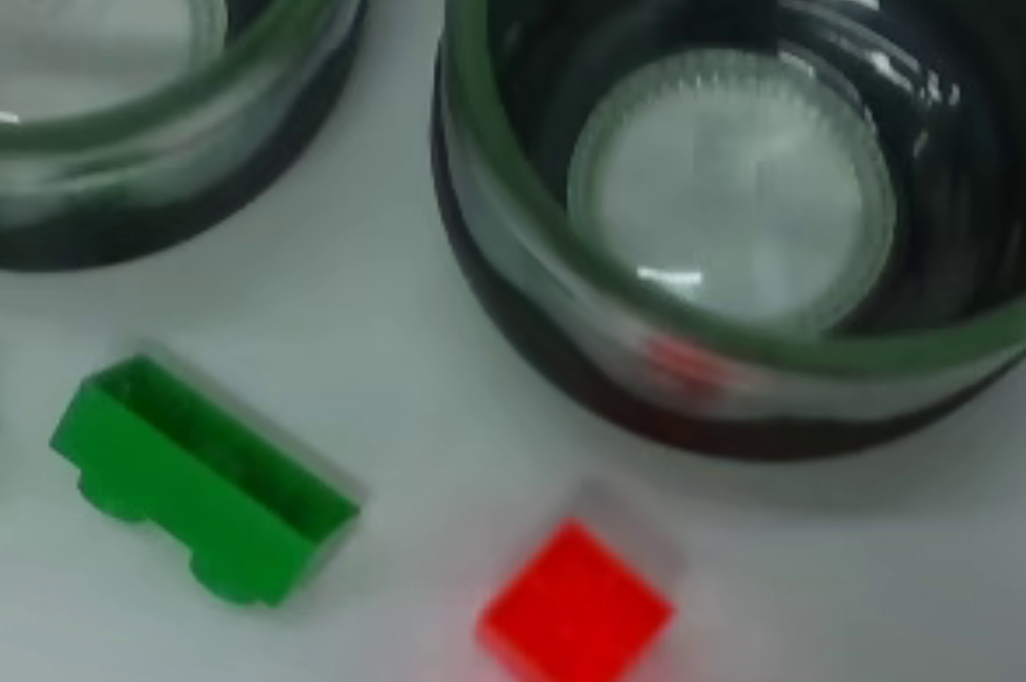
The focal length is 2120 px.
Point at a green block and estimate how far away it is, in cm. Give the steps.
Pixel: (159, 452)
Edges: (79, 396), (312, 569)
Size in the image = sqrt((312 - 79)^2 + (569 - 396)^2) = 290 px
True size ≈ 3.1 cm
Depth = focal length * true size / size in the image = 2120 * 3.1 / 290 = 22.7 cm
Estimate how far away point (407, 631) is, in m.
0.24
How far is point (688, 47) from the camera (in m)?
0.26
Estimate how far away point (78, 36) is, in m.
0.26
